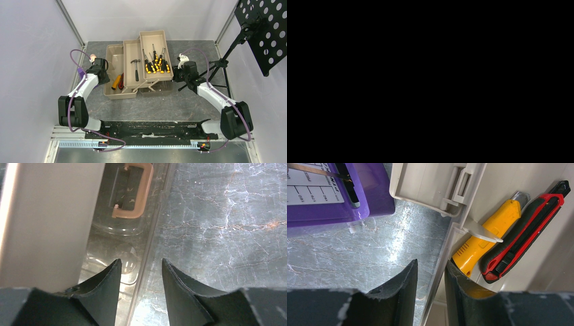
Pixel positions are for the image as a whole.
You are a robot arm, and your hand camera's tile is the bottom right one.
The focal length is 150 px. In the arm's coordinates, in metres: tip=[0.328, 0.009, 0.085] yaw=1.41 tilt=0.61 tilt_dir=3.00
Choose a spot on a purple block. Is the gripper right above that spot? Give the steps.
Purple block: pixel (330, 193)
Spot straight below the gripper: (431, 244)
Error right in the picture ≈ -0.082 m
Error up in the picture ≈ 0.067 m
Picture right, in the arm's axes = (cos(yaw), sin(yaw)) = (cos(1.41), sin(1.41)) = (0.160, 0.987)
Picture up, in the arm's axes = (-sin(yaw), cos(yaw)) = (-0.987, 0.160)
Move = error right · picture right + error up · picture up = -0.082 · (0.160, 0.987) + 0.067 · (-0.987, 0.160) = (-0.079, -0.070) m
Target = tip + move = (0.328, 0.009) + (-0.079, -0.070) = (0.249, -0.061) m
Distance to move = √((-0.079)² + (-0.070)²) = 0.106 m
Lined up (within 0.02 m)? 0.106 ≥ 0.02, so no
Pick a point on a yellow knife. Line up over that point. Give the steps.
Yellow knife: pixel (504, 219)
Spot straight below the gripper: (431, 244)
Error right in the picture ≈ 0.090 m
Error up in the picture ≈ 0.041 m
Picture right, in the arm's axes = (cos(yaw), sin(yaw)) = (cos(1.41), sin(1.41)) = (0.160, 0.987)
Picture up, in the arm's axes = (-sin(yaw), cos(yaw)) = (-0.987, 0.160)
Move = error right · picture right + error up · picture up = 0.090 · (0.160, 0.987) + 0.041 · (-0.987, 0.160) = (-0.026, 0.095) m
Target = tip + move = (0.328, 0.009) + (-0.026, 0.095) = (0.302, 0.104) m
Distance to move = √((-0.026)² + 0.095²) = 0.098 m
Lined up before the move (within 0.02 m)? 0.098 ≥ 0.02, so no
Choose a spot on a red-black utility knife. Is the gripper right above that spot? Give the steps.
Red-black utility knife: pixel (523, 230)
Spot straight below the gripper: (431, 244)
Error right in the picture ≈ 0.119 m
Error up in the picture ≈ 0.025 m
Picture right, in the arm's axes = (cos(yaw), sin(yaw)) = (cos(1.41), sin(1.41)) = (0.160, 0.987)
Picture up, in the arm's axes = (-sin(yaw), cos(yaw)) = (-0.987, 0.160)
Move = error right · picture right + error up · picture up = 0.119 · (0.160, 0.987) + 0.025 · (-0.987, 0.160) = (-0.006, 0.121) m
Target = tip + move = (0.328, 0.009) + (-0.006, 0.121) = (0.322, 0.130) m
Distance to move = √((-0.006)² + 0.121²) = 0.121 m
Lined up (within 0.02 m)? 0.121 ≥ 0.02, so no
